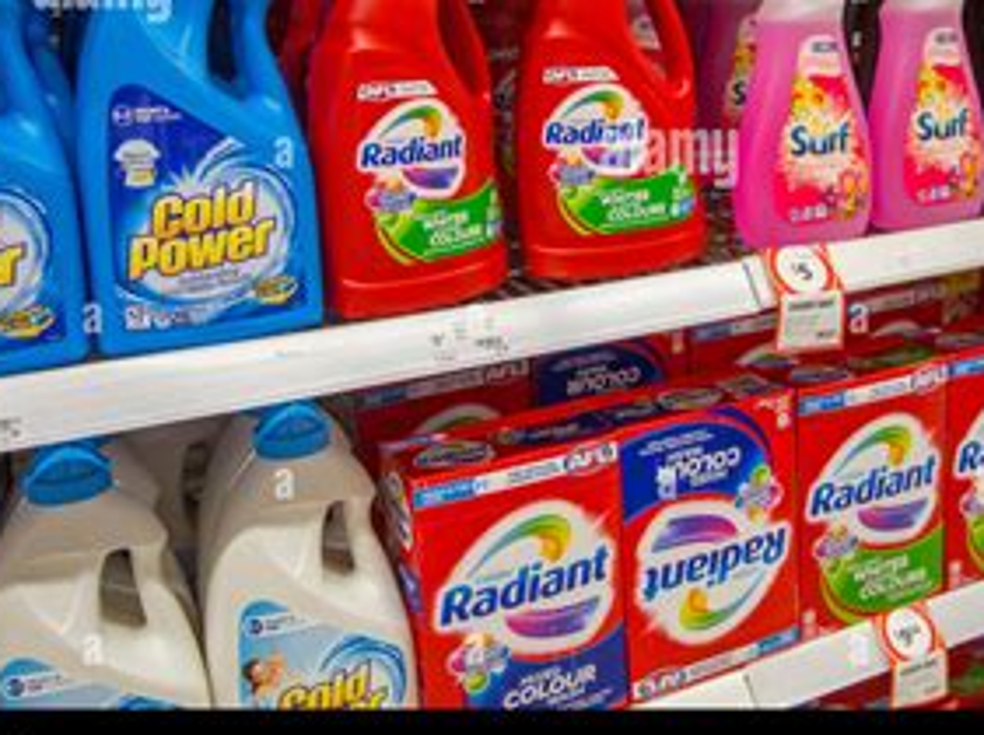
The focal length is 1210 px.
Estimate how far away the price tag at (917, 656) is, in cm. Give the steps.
Opposite edges: (906, 606), (924, 706)
Real size ≈ 12.0 cm
Apparent size = √((924 - 906)² + (706 - 606)²) = 102 px
Depth = focal length · real size / apparent size = 1210 · 12.0 / 102 = 142.4 cm
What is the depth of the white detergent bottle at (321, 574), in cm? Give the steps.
Opposite edges: (282, 403), (319, 708)
Real size ≈ 28.6 cm
Apparent size = √((319 - 282)² + (708 - 403)²) = 307 px
Depth = focal length · real size / apparent size = 1210 · 28.6 / 307 = 112.7 cm
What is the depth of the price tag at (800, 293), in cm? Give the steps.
Opposite edges: (805, 244), (805, 353)
Real size ≈ 11.5 cm
Apparent size = 353 - 244 = 109 px
Depth = focal length · real size / apparent size = 1210 · 11.5 / 109 = 127.7 cm
